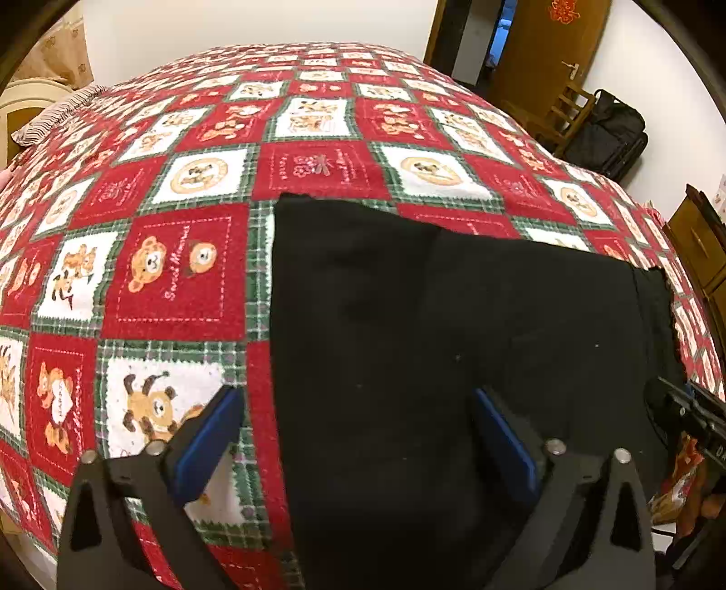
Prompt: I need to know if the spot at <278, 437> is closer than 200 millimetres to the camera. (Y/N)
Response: Y

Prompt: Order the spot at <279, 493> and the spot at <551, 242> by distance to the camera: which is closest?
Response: the spot at <279, 493>

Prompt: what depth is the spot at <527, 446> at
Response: ~66 millimetres

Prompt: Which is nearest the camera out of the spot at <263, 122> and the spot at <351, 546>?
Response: the spot at <351, 546>

